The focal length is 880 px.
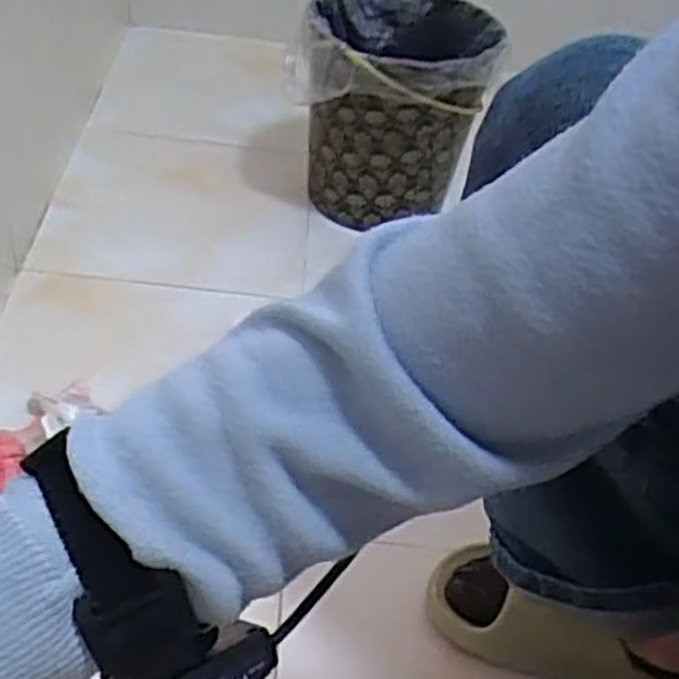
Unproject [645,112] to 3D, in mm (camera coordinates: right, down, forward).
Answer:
(81, -61, 242)

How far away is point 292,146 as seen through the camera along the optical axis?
4.122ft

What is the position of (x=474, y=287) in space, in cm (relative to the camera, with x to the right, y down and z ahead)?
(4.0, -1.5, 26.6)

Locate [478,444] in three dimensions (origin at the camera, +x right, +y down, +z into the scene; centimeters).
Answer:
(4.6, 3.4, 29.2)

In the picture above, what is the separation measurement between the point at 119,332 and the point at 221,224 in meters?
0.248

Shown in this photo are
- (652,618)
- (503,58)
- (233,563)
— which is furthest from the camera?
(503,58)

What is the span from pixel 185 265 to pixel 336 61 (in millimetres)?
320

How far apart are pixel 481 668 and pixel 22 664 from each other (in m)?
0.467

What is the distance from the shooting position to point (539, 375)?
0.271 metres

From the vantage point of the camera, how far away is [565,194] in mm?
253

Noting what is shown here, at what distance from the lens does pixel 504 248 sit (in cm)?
26.3

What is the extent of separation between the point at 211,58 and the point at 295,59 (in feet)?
1.365

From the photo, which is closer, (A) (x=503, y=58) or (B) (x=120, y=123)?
(A) (x=503, y=58)

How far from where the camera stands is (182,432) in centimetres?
28.6

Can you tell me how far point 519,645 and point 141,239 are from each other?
2.178ft

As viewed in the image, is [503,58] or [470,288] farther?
[503,58]

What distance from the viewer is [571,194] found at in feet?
0.825

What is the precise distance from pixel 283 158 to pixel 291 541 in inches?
39.48

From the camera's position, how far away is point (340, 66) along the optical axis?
0.973 meters

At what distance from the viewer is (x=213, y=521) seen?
284mm

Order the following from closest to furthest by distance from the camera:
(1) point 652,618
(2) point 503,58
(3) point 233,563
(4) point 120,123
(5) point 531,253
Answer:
1. (5) point 531,253
2. (3) point 233,563
3. (1) point 652,618
4. (2) point 503,58
5. (4) point 120,123

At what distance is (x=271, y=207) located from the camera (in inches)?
45.27
